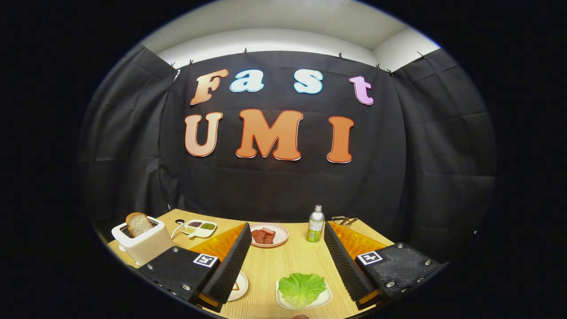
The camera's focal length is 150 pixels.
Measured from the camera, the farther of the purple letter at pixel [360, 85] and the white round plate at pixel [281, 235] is the purple letter.
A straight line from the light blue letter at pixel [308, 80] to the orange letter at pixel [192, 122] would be 85.2 centimeters long.
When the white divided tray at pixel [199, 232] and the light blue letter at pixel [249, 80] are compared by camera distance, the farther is the light blue letter.
